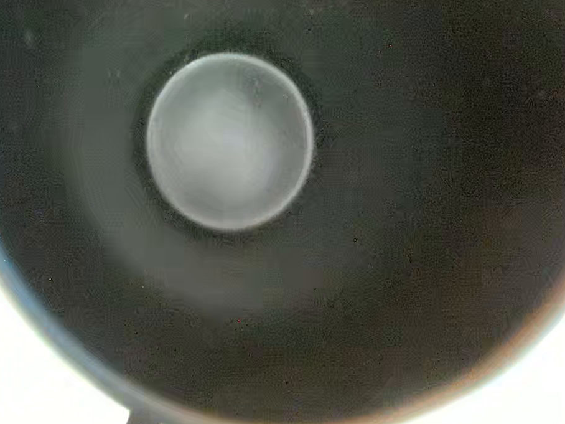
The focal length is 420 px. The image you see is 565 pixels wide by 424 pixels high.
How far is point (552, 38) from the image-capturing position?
0.230ft

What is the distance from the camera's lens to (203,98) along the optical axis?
13.9 cm

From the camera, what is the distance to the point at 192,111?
139 millimetres

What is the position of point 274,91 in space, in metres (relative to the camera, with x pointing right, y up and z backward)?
(-0.004, 0.039, -0.144)

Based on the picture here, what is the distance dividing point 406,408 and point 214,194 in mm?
98

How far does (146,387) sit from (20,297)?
18 millimetres

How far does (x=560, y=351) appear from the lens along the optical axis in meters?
0.187

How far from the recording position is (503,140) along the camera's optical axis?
0.080m

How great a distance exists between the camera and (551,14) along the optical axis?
69mm

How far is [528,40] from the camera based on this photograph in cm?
7.4

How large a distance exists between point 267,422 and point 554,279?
0.133 ft

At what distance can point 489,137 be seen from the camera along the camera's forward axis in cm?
8.3

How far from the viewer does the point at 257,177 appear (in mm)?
145

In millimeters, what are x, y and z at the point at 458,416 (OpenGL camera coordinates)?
(64, -71, -180)

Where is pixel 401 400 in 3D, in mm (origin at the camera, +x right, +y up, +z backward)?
(14, -22, -58)
